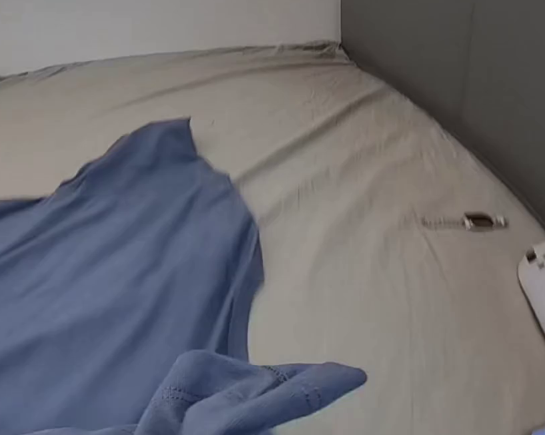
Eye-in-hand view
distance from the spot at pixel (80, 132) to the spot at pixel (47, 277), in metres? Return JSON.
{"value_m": 0.404}
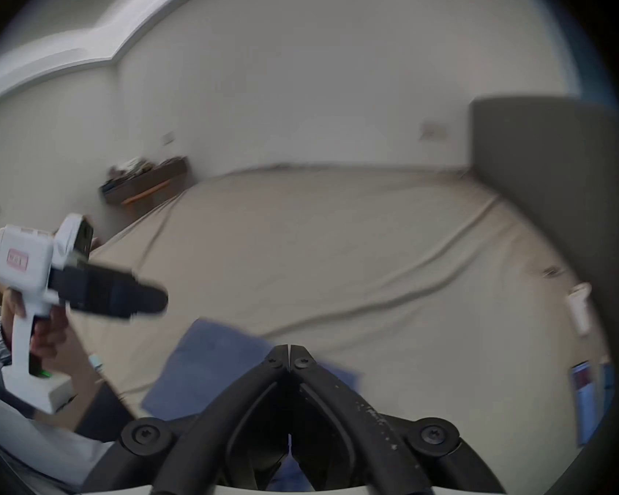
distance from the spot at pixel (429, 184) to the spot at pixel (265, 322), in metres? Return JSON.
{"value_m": 0.908}
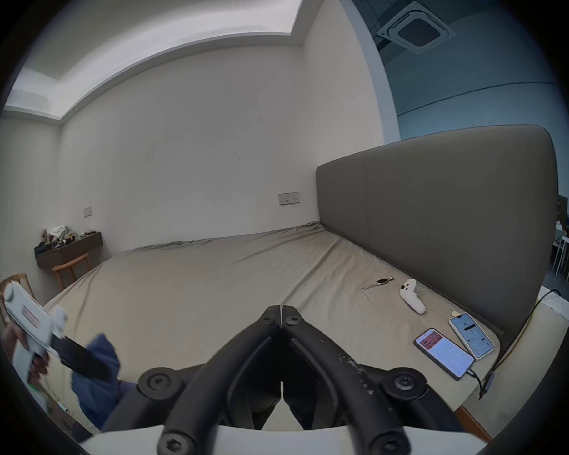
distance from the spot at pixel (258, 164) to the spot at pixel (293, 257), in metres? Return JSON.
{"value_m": 0.877}
